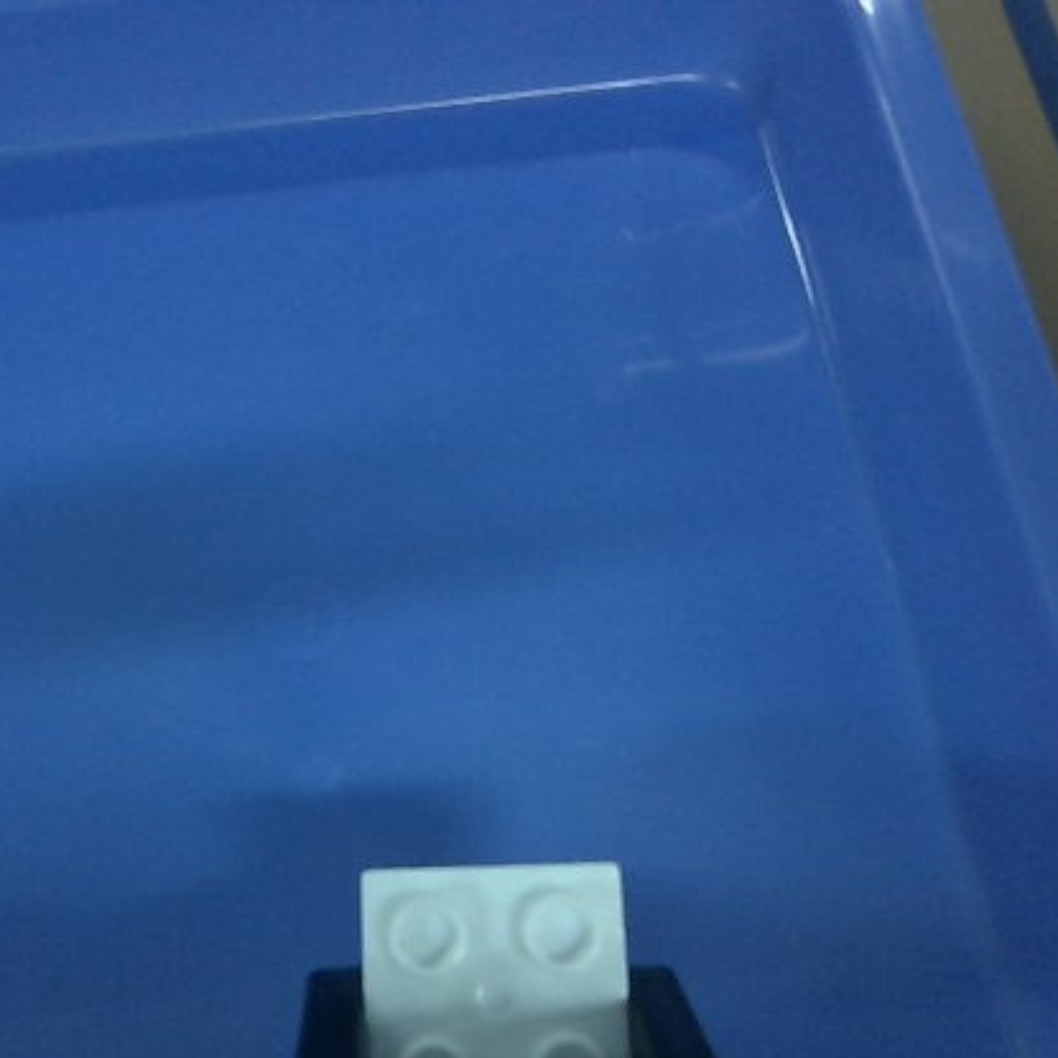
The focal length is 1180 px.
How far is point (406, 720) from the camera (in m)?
0.207
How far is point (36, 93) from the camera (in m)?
0.239
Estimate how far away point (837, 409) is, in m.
0.226
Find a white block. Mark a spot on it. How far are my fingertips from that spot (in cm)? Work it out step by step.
Where the fingertips would meet: pixel (491, 1040), depth ~ 16.0 cm
White block: pixel (498, 980), depth ~ 14.0 cm
Forward = object depth - fingertip depth = 14.0 - 16.0 = -2.0 cm
Right of the fingertips ~ -0.1 cm
Down from the fingertips ~ -1.4 cm
Total distance = sqrt(forward**2 + right**2 + down**2) = sqrt((-2.0)**2 + (-0.1)**2 + (-1.4)**2) = 2.4 cm
